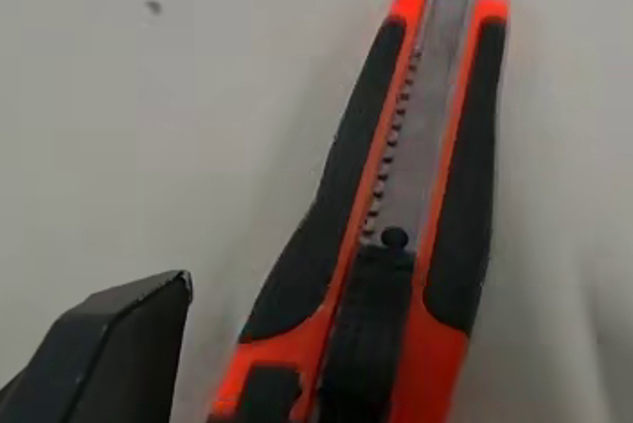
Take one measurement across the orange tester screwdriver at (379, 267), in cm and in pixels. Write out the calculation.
Actual size ≈ 3.5 cm
Edge pixels: (293, 233), (475, 307)
Size in the image = √((475 − 293)² + (307 − 233)²) = 196 px
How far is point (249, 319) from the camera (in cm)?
11.9
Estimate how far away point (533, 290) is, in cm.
12.9
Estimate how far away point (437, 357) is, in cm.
11.5
